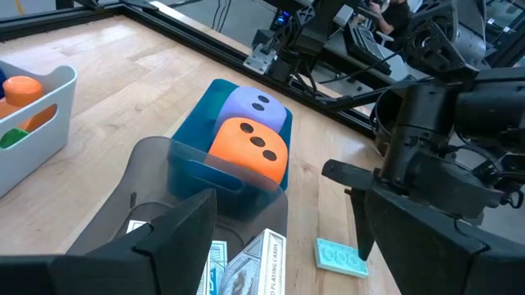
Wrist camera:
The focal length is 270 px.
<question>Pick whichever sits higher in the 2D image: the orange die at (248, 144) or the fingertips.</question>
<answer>The orange die at (248, 144).</answer>
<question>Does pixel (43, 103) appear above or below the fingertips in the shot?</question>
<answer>Above.</answer>
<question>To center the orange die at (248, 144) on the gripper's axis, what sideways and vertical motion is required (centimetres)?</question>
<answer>Left: 2.7 cm; down: 3.3 cm.</answer>
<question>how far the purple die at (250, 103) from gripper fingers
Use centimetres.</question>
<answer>About 24.3 cm.</answer>
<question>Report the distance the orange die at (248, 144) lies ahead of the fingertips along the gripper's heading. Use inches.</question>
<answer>About 6.4 in.</answer>
